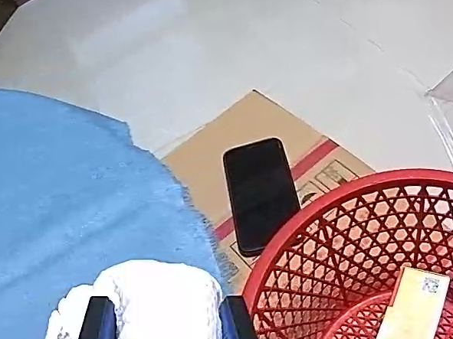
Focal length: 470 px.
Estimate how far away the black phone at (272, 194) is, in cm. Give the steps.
Actual size ~ 7.5 cm
Opposite edges: (231, 202), (296, 191)
Size in the image = sqrt((296 - 231)**2 + (202 - 191)**2) = 66 px
Depth = focal length * actual size / size in the image = 470 * 7.5 / 66 = 53.4 cm
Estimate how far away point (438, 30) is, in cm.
116.4
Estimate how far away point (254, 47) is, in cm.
143.8
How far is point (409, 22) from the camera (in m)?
1.23
